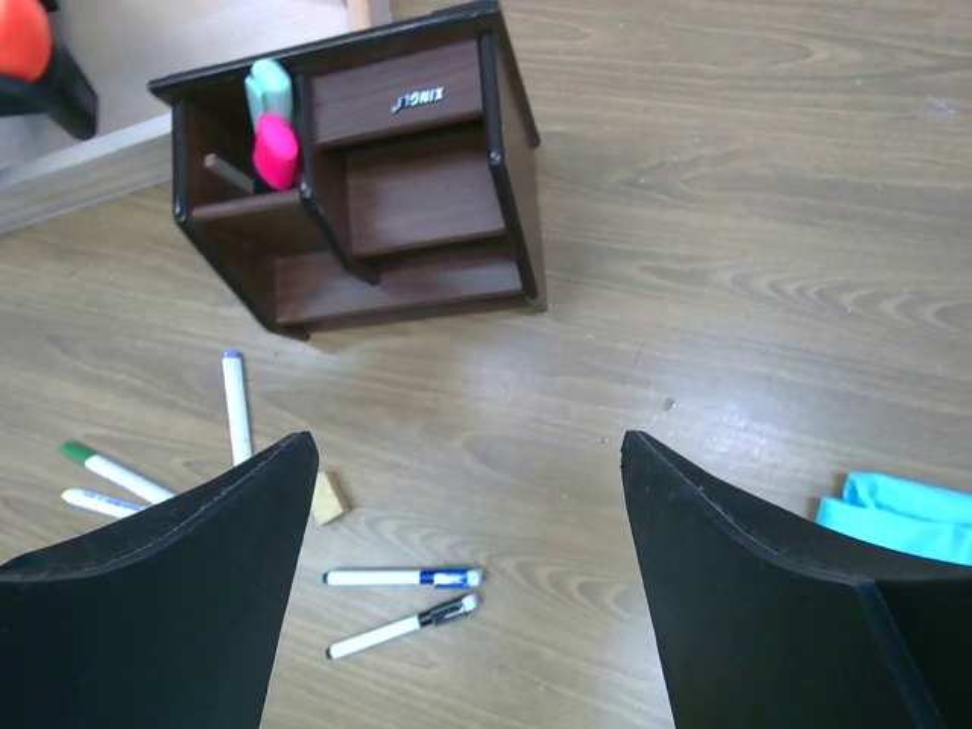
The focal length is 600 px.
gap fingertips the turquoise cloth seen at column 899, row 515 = 0.30 m
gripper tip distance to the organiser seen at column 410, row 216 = 0.22 m
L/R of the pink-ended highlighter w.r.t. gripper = left
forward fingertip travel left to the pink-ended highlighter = 0.19 m
